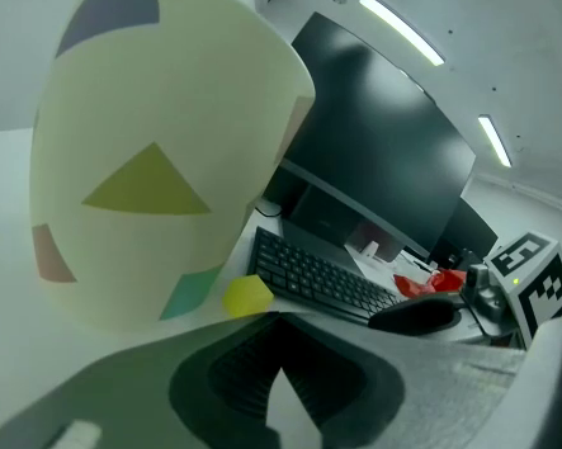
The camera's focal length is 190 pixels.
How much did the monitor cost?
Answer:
Can't tell from the photo.
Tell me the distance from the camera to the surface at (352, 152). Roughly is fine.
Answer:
0.34 m
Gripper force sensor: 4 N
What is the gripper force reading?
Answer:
4 N
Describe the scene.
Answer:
A white desk holds a large dark monitor, a black keyboard and a small yellow object. A pale, rounded object with colored geometric shapes is close to the camera on the left, and the gripper is at the bottom. Red items and a cube with black-and-white markers are on the right, under bright ceiling lights.
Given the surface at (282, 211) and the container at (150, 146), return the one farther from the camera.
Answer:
The surface at (282, 211)
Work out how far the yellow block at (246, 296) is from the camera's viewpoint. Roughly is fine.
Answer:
0.15 m
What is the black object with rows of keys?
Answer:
Keyboard
